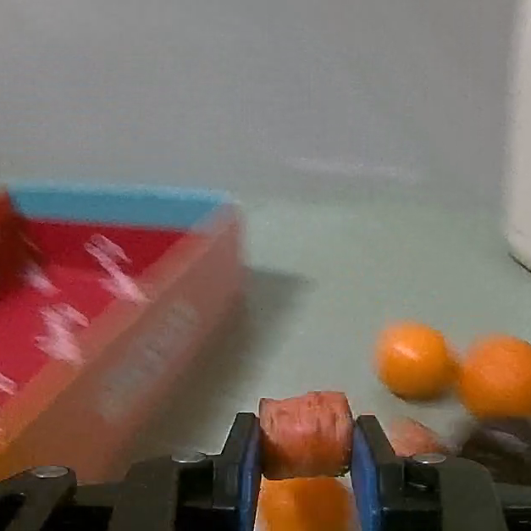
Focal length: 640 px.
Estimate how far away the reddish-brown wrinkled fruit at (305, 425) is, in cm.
13.3
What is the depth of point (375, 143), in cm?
52.5
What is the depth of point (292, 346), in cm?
31.8
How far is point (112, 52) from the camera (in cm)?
57.9
